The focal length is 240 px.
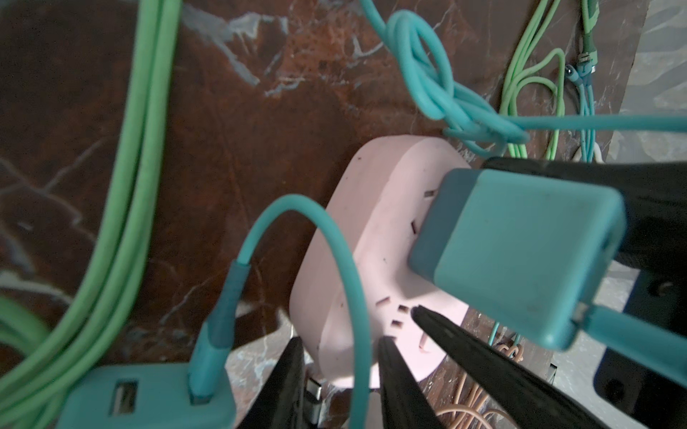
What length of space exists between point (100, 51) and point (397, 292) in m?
0.109

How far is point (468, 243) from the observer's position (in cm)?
7.3

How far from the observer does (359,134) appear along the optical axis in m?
0.105

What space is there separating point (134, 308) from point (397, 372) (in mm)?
82

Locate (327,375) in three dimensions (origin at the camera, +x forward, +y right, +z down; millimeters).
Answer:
(85, -5, 53)

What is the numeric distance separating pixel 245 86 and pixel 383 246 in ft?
0.219

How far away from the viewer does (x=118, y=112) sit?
6.2cm

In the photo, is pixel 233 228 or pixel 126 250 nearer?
pixel 126 250

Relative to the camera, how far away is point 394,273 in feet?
0.295

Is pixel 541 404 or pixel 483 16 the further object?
pixel 483 16

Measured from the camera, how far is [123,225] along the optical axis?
63 millimetres

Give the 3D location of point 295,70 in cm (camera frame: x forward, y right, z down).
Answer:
(8.5, -1.6, -4.7)

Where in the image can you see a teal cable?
(349,267)

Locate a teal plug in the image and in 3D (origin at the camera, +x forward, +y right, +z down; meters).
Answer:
[520,252], at (0.064, 0.047, 0.010)

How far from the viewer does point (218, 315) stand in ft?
0.241

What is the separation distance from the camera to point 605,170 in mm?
68

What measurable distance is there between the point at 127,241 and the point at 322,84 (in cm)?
7.7

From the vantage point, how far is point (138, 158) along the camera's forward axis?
0.062 meters

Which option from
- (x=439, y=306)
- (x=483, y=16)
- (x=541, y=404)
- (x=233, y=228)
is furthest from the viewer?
(x=483, y=16)
